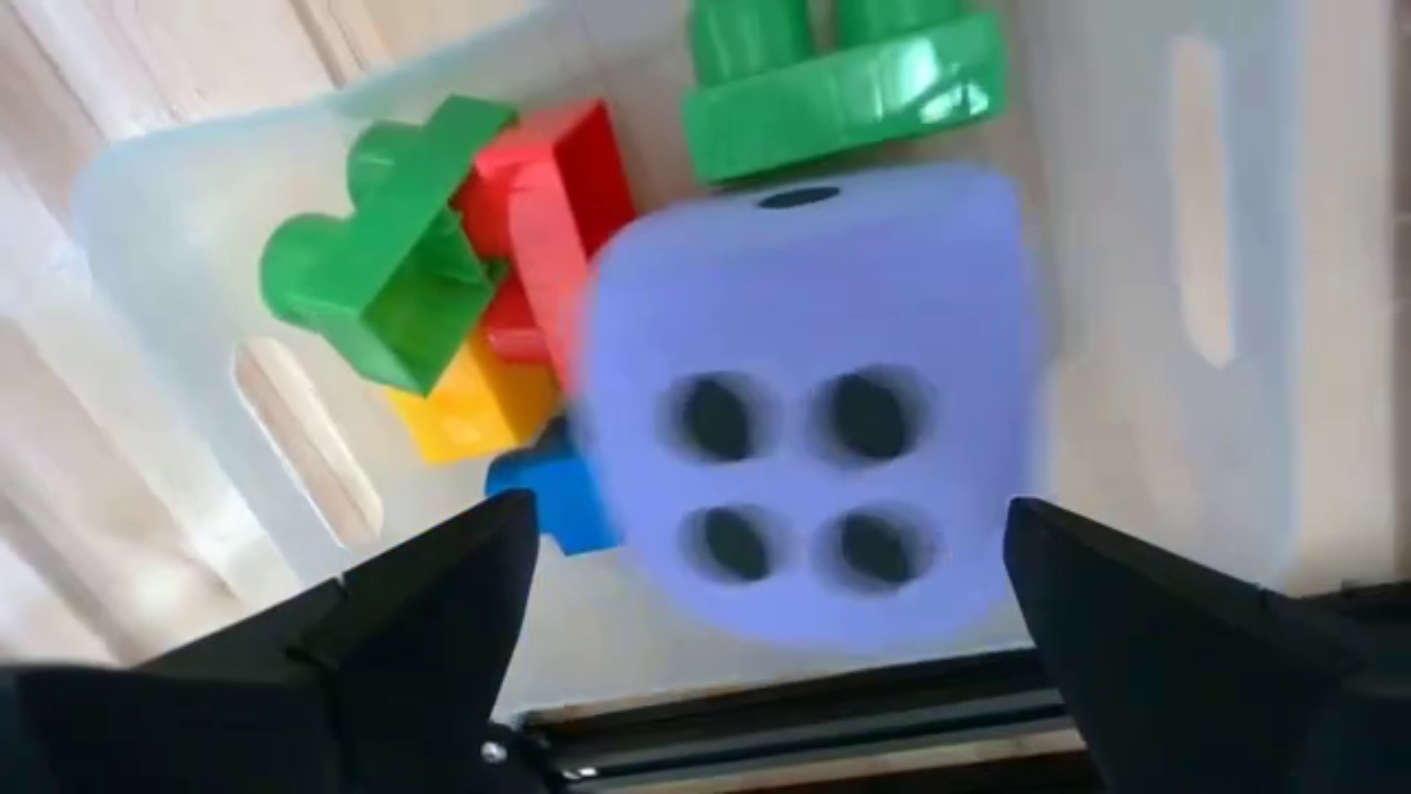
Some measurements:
I'm wondering whether the purple dotted die is less wide than 11cm. (Y/N)

Y

Not the pixel distance, the real one: how far is the purple dotted die at (810, 345) from the yellow brick at (488, 409)? Use a full sentence.

distance from the purple dotted die at (810, 345) to the yellow brick at (488, 409) is roughly 8.6cm

Please tell me the depth of the purple dotted die as seen from the camera. Tell me briefly.

The depth at the purple dotted die is 11.5cm.

